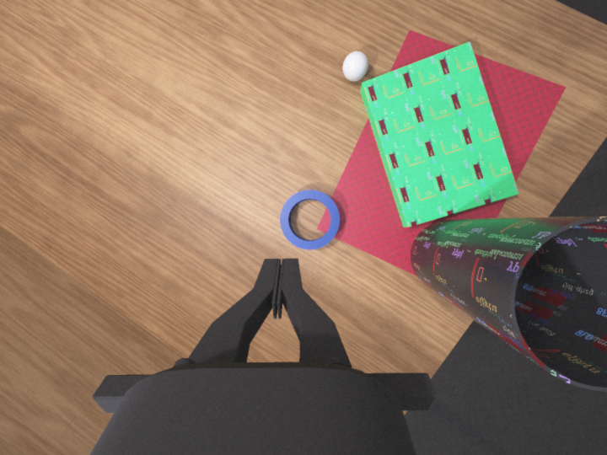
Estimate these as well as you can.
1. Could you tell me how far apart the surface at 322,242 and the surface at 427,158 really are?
Around 22.3 centimetres.
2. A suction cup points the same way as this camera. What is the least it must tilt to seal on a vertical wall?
Around 83°.
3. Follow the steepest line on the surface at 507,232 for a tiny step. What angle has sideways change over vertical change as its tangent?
Around 0°.
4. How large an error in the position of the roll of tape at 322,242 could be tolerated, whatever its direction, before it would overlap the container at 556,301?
Around 13.5 centimetres.
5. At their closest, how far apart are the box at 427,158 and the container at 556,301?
Around 0.8 centimetres.
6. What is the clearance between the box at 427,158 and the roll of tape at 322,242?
Around 10.3 centimetres.
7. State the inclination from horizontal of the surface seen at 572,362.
Around 90°.
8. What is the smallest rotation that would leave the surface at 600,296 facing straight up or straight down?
Around 90°.
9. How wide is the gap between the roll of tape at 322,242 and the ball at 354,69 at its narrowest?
Around 20.1 centimetres.
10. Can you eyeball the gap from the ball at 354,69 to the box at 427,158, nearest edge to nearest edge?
Around 1.2 centimetres.
